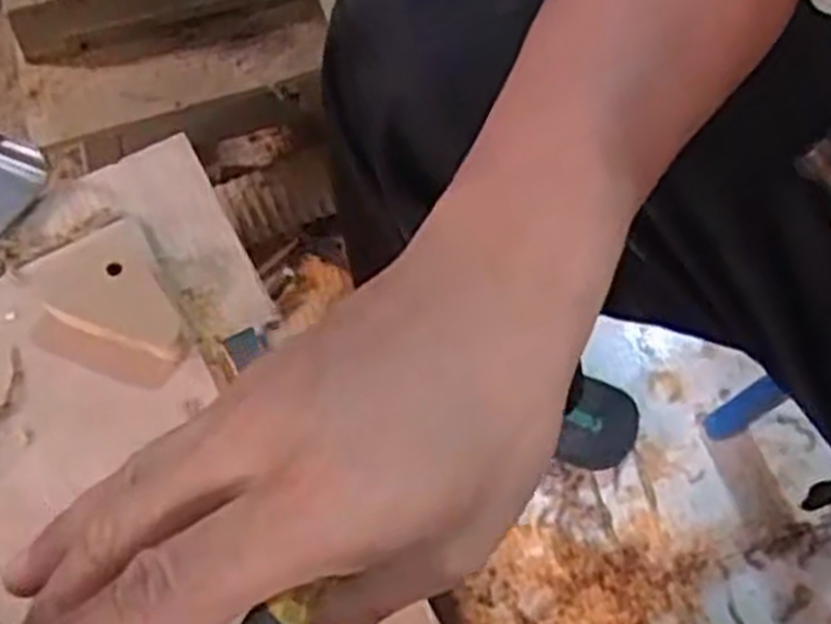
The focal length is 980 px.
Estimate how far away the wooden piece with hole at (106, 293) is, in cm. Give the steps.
Endpoints: (84, 237), (157, 388)
Physical size ≈ 7.7 cm
Apparent size = √((157 - 84)² + (388 - 237)²) = 168 px
Distance from the camera = focal length · physical size / apparent size = 980 · 7.7 / 168 = 44.9 cm
